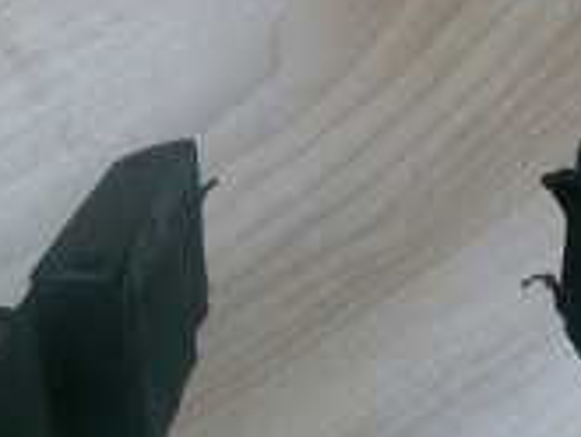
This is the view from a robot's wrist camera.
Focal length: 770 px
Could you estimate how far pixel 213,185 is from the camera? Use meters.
The depth of pixel 213,185 is 0.215 meters.

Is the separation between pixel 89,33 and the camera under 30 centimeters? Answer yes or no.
yes

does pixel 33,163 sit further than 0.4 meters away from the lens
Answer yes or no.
no

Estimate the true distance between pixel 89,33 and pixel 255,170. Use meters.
Pixel 89,33 and pixel 255,170 are 0.063 meters apart.

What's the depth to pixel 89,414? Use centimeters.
Pixel 89,414 lies at roughly 8.3 centimeters from the camera.

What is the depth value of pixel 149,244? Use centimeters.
Along the camera's viewing axis, pixel 149,244 is 8.7 centimeters out.

